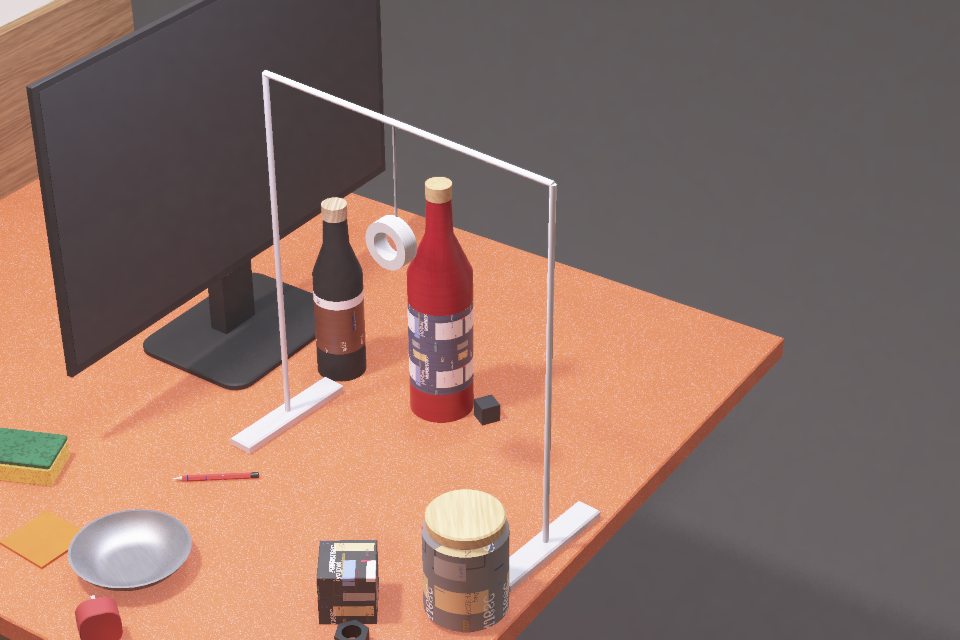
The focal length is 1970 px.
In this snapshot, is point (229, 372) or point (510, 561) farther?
point (229, 372)

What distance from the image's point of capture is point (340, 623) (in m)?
2.003

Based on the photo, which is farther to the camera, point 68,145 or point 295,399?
point 295,399

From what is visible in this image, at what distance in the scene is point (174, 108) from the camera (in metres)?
2.223

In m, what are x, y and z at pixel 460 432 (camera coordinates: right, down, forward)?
(-0.023, 0.131, 2.304)

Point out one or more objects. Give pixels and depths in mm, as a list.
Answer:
- bottle [440, 316]: 2238 mm
- box [347, 581]: 1994 mm

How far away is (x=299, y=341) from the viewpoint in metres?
2.446

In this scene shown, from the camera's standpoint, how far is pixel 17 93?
2.727m

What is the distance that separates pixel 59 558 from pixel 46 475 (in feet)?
0.425

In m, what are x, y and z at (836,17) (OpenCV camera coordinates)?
(0.919, -0.780, 5.083)

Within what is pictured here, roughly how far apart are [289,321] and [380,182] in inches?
74.82

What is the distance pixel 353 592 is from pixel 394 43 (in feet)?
10.212

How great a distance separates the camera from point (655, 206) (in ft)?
14.004

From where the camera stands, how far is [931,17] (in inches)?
200.08

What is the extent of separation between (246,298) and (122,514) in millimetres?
421

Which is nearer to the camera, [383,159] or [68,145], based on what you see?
[68,145]

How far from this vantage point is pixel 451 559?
6.425 feet

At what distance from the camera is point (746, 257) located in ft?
13.420
